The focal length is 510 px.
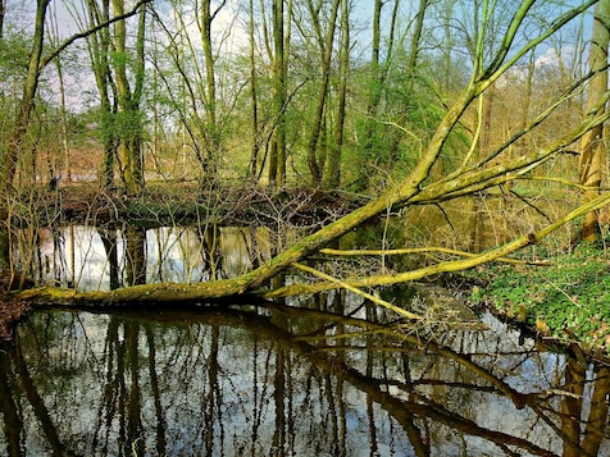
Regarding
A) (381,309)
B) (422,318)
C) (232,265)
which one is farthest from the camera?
(232,265)

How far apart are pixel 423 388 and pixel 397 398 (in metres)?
0.43

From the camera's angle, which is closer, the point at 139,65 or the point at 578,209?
the point at 578,209

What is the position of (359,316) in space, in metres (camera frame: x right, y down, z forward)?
(0.93, 1.51, 8.71)

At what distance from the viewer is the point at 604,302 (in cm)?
713

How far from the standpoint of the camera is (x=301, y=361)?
22.0 feet

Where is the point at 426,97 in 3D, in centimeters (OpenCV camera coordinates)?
(445, -479, 1879)

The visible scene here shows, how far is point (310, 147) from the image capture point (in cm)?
1978

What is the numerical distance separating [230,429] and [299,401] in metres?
0.89

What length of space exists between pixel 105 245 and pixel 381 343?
1083 centimetres

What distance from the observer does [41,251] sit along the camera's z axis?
13817 millimetres

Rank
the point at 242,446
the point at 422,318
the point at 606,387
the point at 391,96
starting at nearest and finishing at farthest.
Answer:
1. the point at 242,446
2. the point at 606,387
3. the point at 422,318
4. the point at 391,96

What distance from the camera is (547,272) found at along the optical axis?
888 cm

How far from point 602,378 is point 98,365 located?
631 cm

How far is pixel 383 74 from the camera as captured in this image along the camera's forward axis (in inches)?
743

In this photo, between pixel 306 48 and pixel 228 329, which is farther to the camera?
pixel 306 48

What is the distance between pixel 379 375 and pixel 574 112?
20105 mm

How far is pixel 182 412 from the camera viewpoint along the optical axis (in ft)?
17.5

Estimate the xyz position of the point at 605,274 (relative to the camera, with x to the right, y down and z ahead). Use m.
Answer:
(4.76, 0.73, 8.01)

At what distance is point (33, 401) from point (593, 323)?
710 cm

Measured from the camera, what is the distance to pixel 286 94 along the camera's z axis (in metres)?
19.9

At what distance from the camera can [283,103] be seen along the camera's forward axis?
64.2ft

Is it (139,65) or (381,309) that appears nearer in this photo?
(381,309)
